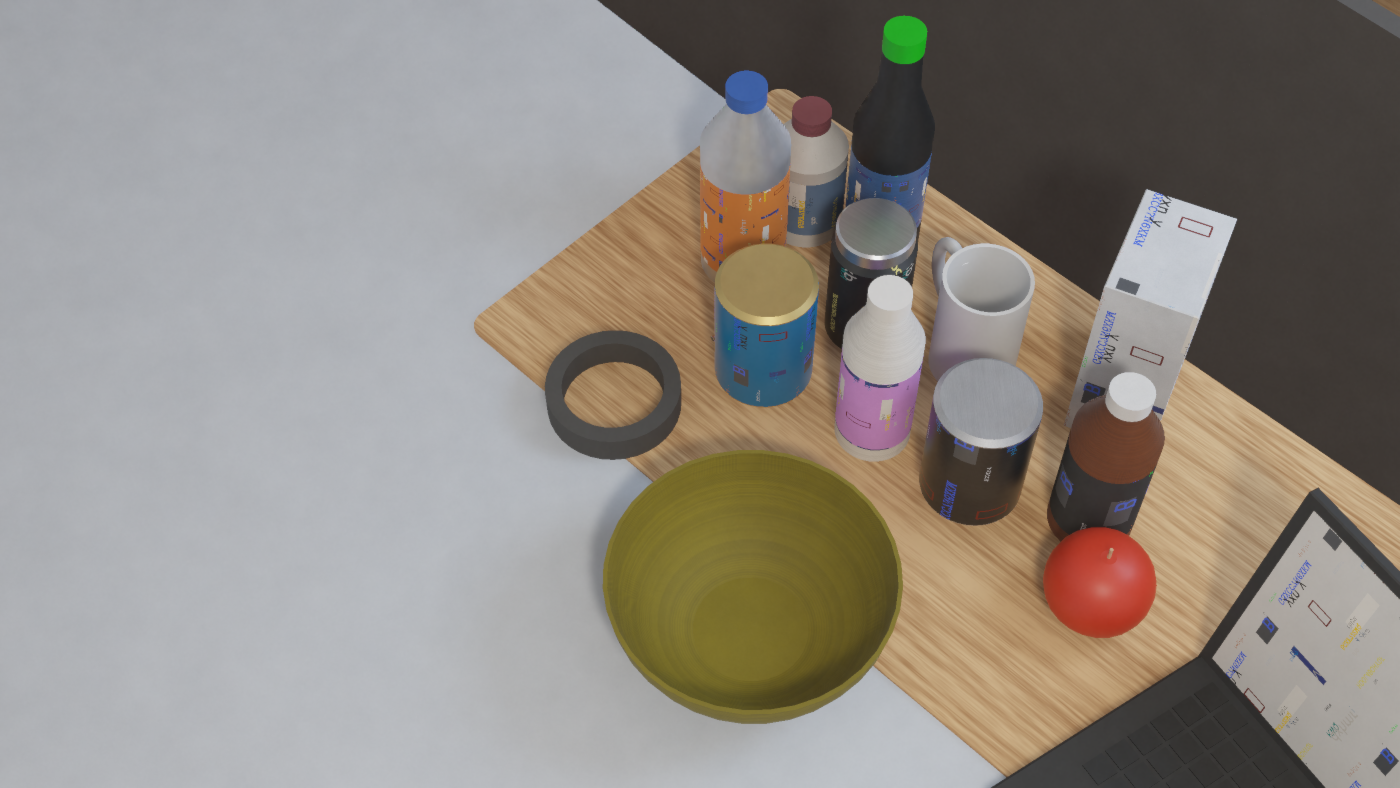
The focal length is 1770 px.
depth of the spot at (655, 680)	111 centimetres
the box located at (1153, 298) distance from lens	117 centimetres
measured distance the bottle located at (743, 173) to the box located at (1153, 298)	30 centimetres
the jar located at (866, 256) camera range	125 centimetres
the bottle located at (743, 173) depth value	128 centimetres
